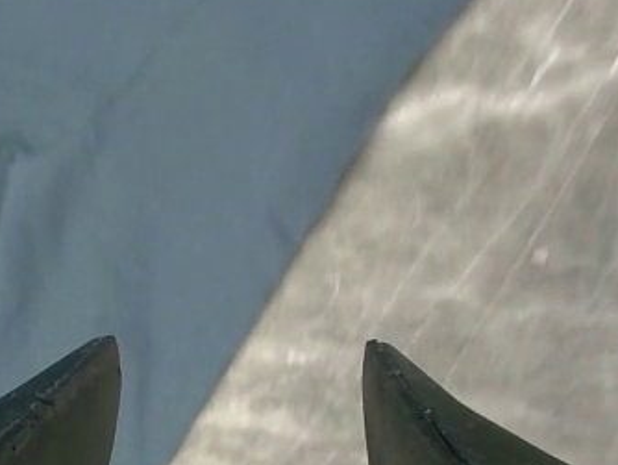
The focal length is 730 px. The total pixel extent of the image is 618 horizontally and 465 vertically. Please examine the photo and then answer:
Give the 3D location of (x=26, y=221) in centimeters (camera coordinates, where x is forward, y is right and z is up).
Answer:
(26.2, -10.4, 0.4)

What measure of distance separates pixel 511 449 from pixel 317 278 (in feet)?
0.574

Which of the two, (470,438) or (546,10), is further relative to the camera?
(546,10)

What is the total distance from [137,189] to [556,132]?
149 millimetres

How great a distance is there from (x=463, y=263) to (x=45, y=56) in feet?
0.546

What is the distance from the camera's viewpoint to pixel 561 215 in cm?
26.3

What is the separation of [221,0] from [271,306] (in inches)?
4.29

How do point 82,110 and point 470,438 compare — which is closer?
point 470,438

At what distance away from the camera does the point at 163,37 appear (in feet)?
0.841

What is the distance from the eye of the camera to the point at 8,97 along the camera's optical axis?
0.258m

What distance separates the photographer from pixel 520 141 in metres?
0.261

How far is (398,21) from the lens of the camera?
0.256 m

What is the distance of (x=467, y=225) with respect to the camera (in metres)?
0.263

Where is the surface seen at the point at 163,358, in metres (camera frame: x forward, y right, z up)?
(0.267, -0.054, -0.047)

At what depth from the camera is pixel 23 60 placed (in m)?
0.257

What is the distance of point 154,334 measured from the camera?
26.6cm

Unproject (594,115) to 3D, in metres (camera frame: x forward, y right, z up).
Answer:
(0.260, 0.099, 0.040)

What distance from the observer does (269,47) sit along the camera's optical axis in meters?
0.257

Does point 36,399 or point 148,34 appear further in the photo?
point 148,34

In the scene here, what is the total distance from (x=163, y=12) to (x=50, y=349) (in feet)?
0.425

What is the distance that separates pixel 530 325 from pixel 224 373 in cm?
11.2
